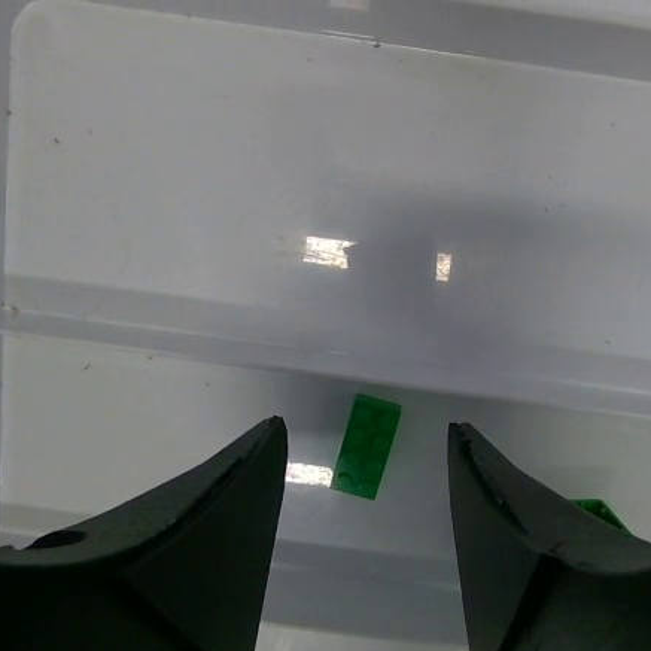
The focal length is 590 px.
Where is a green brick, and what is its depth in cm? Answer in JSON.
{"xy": [371, 425], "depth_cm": 19.3}
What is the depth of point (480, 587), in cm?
9.8
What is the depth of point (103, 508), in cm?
20.5
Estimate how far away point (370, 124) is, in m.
0.184
